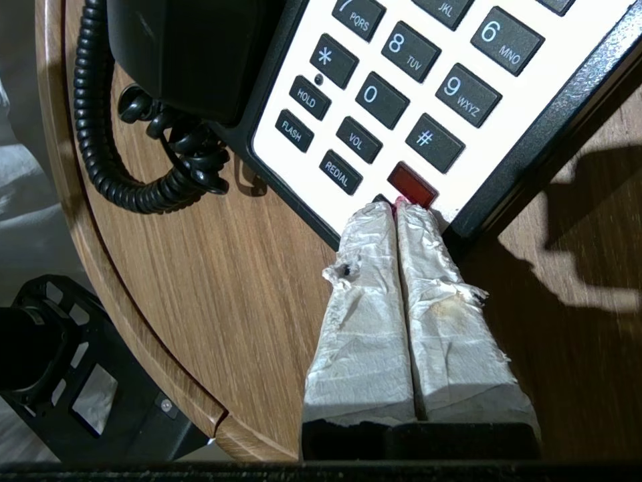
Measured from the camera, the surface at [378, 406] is 7.0 cm away.
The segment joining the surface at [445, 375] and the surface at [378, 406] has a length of 1.4 cm.
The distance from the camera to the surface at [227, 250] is 21.6 cm.
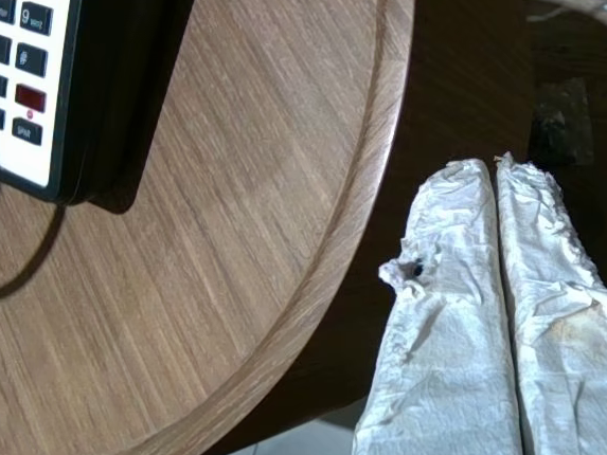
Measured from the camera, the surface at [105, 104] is 27.3 cm away.
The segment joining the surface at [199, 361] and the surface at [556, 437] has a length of 20.7 cm.
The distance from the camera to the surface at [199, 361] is 26.6 cm.
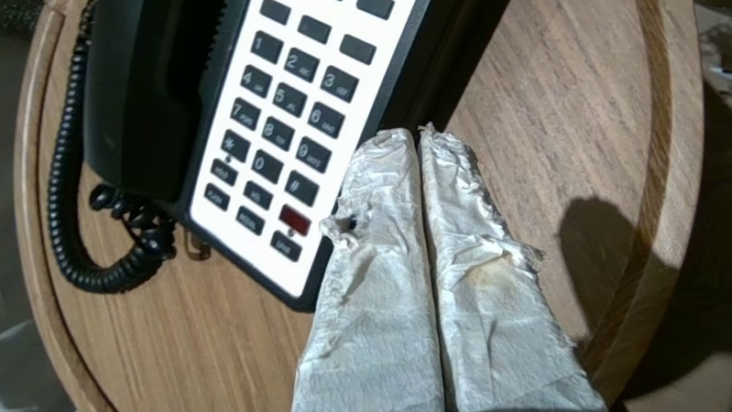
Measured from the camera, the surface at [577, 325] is 22.2 cm away.
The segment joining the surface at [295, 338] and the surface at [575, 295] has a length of 13.3 cm.
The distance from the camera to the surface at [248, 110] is 24.8 cm.
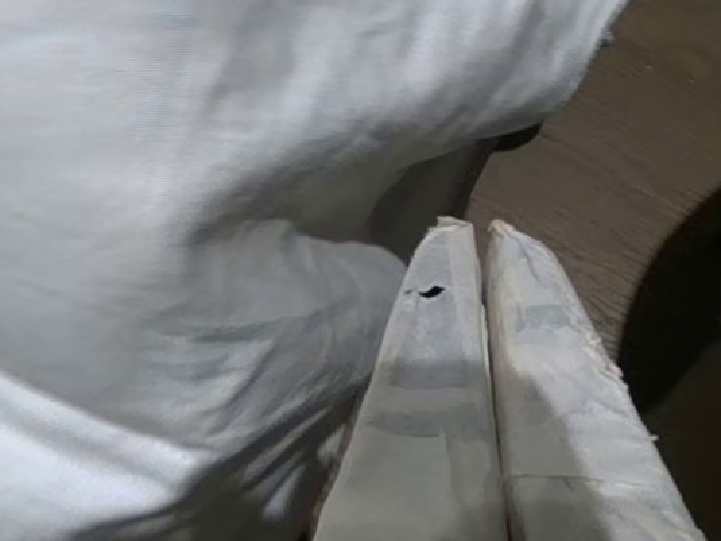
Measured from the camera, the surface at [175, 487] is 19.3 cm away.
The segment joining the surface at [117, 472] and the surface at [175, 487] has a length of 1.3 cm.
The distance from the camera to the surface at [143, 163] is 14.6 cm.
